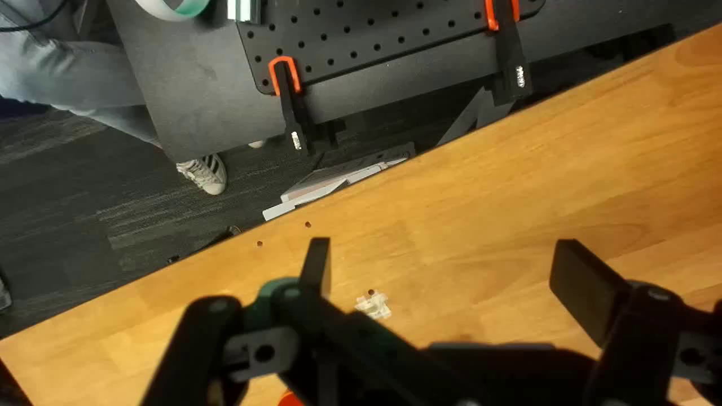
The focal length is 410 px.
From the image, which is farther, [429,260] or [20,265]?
[20,265]

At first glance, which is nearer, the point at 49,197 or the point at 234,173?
the point at 234,173

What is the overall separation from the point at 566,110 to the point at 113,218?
1.512 metres

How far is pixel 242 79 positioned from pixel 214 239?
3.176 ft

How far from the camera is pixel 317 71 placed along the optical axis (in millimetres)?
514

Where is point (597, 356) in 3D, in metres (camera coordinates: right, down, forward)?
(0.318, 0.206, 0.562)

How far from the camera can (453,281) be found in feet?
1.857

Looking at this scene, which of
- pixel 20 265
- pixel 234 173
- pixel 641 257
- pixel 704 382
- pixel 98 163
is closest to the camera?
pixel 704 382

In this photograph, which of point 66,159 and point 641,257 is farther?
point 66,159

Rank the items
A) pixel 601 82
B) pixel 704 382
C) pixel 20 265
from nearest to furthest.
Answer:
1. pixel 704 382
2. pixel 601 82
3. pixel 20 265

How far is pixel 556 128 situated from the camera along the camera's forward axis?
49.4 cm

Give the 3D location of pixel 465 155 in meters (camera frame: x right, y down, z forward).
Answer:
(0.129, -0.063, 0.519)

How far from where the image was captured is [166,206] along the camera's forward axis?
1416mm

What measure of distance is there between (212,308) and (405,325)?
1.714ft

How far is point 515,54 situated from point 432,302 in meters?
0.336

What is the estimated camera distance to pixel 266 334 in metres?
0.110

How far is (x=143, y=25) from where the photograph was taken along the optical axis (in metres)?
0.547

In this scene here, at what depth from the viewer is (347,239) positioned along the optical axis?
57.4 cm

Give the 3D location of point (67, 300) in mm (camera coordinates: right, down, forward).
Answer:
(-1157, 373, 1627)

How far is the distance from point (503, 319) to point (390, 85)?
13.78 inches

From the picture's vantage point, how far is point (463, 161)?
1.711ft

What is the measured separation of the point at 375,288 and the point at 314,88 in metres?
0.285

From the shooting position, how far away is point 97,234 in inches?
59.52
